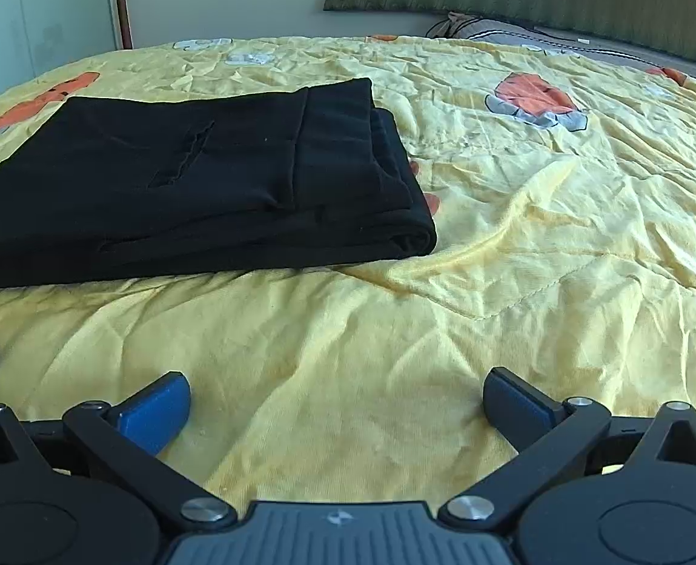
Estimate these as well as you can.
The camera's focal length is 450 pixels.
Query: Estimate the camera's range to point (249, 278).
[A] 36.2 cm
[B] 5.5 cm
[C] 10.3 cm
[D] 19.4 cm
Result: [D] 19.4 cm
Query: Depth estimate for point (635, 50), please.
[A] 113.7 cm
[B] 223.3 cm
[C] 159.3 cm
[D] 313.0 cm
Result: [A] 113.7 cm
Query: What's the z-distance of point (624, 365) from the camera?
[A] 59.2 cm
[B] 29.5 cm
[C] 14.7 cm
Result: [C] 14.7 cm
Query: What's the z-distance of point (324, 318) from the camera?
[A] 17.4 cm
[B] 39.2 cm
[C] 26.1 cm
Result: [A] 17.4 cm
